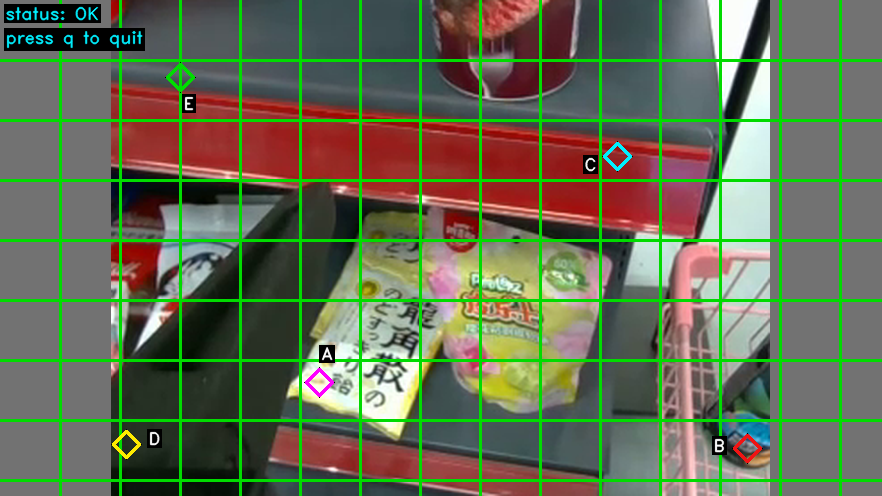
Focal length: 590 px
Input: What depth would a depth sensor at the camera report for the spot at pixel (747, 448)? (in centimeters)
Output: ~43.3cm.
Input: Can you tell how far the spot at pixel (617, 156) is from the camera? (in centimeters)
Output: ~24.0cm.
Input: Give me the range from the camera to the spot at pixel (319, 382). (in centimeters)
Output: ~62.8cm.
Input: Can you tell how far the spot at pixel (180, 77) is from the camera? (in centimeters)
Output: ~28.6cm.
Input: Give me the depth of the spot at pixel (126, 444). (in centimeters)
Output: ~7.2cm.
